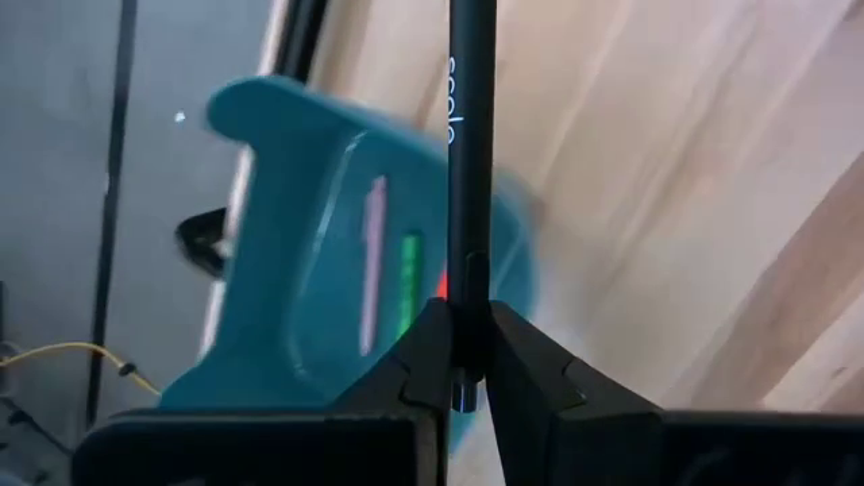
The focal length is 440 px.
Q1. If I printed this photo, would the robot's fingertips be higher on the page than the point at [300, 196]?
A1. No.

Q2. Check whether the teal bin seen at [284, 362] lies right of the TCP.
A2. No.

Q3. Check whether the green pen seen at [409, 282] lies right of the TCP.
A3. No.

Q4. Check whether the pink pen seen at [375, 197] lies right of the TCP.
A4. No.

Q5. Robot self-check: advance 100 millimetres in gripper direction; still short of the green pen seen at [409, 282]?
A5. Yes.

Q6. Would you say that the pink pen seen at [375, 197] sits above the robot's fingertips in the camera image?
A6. Yes.

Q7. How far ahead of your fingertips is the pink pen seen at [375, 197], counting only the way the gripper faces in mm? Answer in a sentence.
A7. I'd say 218 millimetres.

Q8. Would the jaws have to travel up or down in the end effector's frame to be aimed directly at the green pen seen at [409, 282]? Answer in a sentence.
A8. In the gripper frame, the vertical direction toward the green pen seen at [409, 282] is down.

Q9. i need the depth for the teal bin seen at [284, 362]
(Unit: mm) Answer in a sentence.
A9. The camera is 381 millimetres from the teal bin seen at [284, 362].

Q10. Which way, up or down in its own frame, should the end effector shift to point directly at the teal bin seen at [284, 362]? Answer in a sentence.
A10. To aim directly at the teal bin seen at [284, 362], the end effector must shift, in its own frame, down.

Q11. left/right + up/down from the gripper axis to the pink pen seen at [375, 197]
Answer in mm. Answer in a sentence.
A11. To line the gripper up with the pink pen seen at [375, 197] in its own frame, it should move 54 millimetres left and 21 millimetres down.

